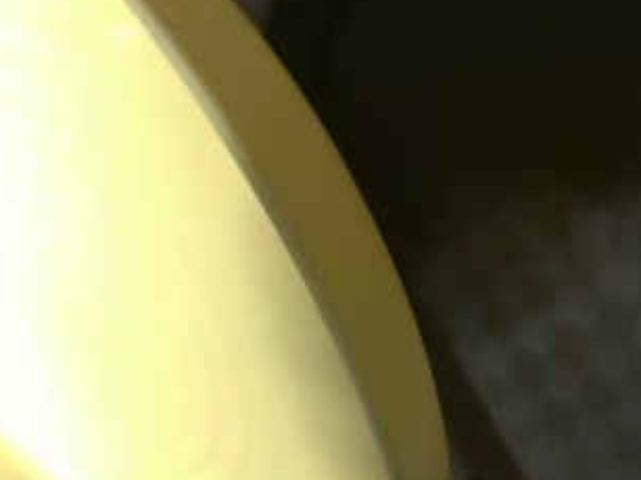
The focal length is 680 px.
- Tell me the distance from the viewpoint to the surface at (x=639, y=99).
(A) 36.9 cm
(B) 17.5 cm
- (B)
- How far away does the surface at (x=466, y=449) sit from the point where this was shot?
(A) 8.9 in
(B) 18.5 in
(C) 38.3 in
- (A)
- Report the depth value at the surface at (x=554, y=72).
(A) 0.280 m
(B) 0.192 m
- (B)
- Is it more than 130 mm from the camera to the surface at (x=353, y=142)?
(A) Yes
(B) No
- (A)
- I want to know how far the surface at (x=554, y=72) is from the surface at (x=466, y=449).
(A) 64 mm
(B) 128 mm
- (B)
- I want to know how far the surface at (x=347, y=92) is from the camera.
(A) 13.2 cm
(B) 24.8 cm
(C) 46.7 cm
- (B)
